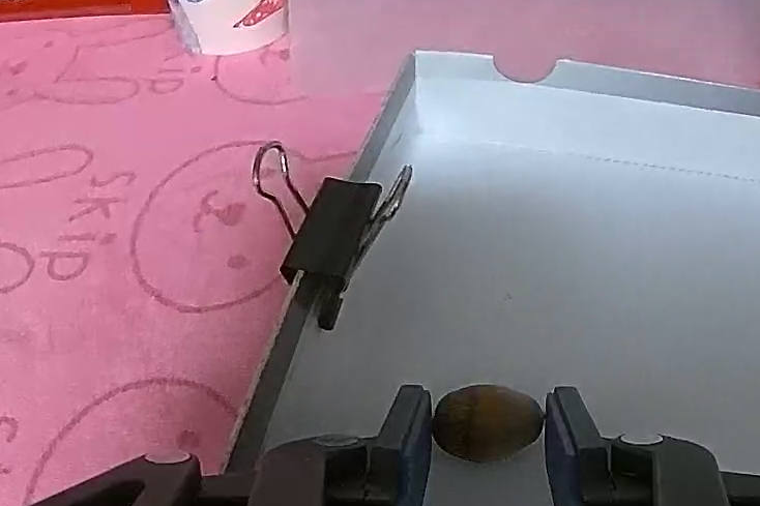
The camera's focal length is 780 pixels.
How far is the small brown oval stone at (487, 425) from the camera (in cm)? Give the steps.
Actual span ≈ 1.8 cm
Opposite edges: (487, 384), (487, 464)
Span in the image = 464 − 384 = 80 px
Distance = focal length × actual span ÷ span in the image = 780 × 1.8 ÷ 80 = 17.6 cm
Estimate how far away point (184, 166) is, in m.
0.252
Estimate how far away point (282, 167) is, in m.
0.254
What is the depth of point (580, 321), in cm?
20.3
